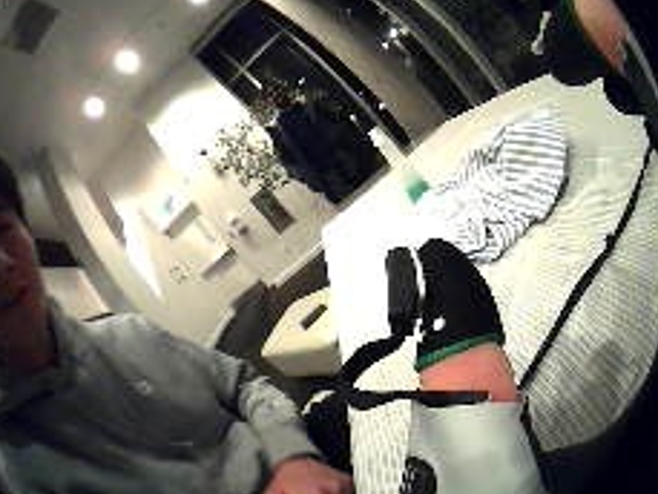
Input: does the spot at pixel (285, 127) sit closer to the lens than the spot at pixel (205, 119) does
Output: yes
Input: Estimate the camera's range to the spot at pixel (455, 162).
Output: 0.51 metres
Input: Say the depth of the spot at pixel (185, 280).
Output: 3.27 metres
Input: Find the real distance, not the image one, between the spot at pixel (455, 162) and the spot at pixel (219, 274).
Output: 3.87 metres
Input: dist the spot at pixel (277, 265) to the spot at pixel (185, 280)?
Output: 1.64 metres
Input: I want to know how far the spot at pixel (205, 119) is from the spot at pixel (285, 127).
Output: 2.48 metres
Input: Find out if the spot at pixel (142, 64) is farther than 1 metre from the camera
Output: yes
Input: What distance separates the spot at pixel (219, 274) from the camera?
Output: 3.60 metres
